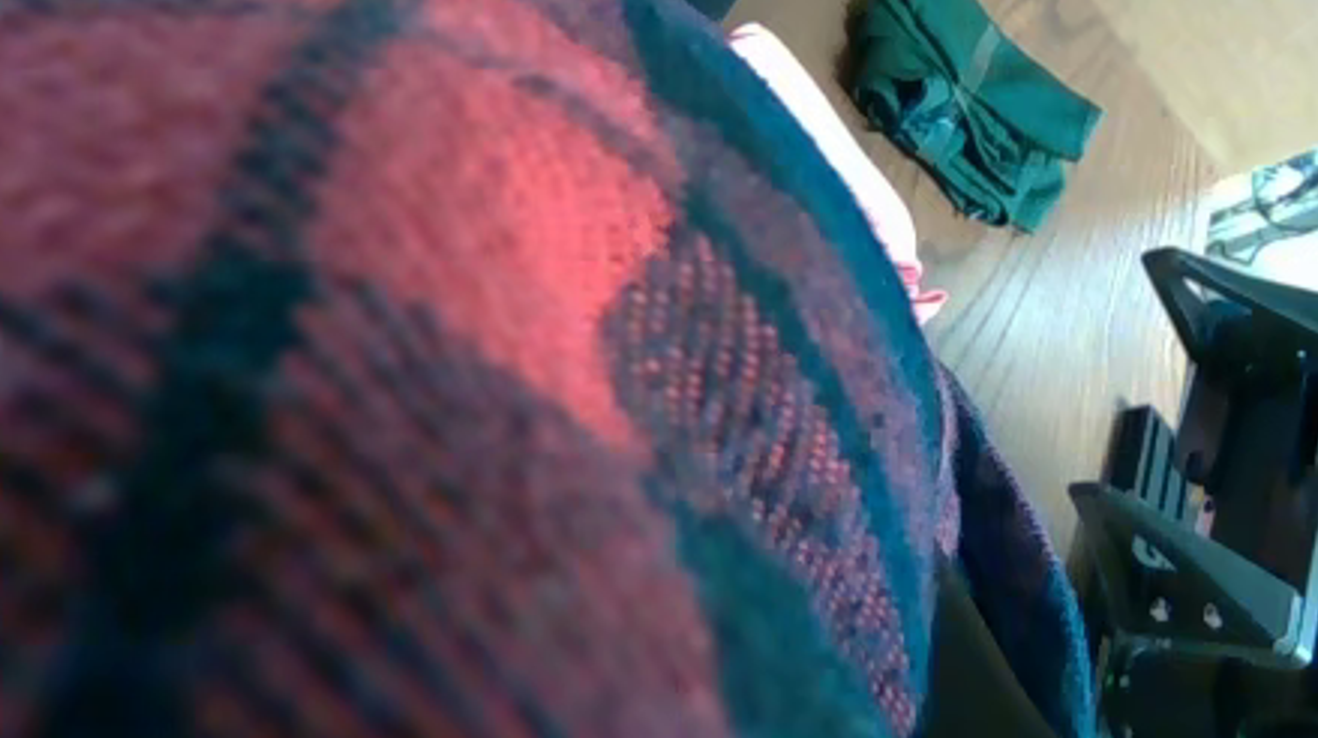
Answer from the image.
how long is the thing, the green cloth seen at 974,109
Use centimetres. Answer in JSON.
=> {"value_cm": 17.9}
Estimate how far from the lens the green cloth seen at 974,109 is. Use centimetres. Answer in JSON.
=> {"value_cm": 60.4}
